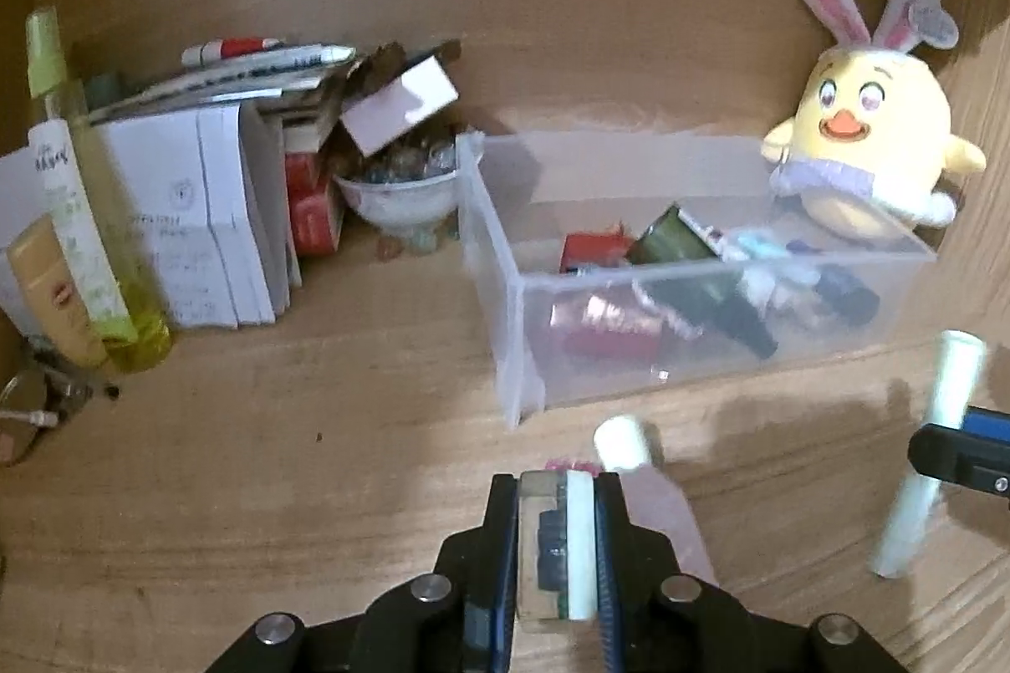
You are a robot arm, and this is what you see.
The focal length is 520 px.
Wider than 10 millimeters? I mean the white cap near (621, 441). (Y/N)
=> Y
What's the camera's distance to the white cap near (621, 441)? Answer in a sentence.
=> The depth of the white cap near (621, 441) is 8.1 inches.
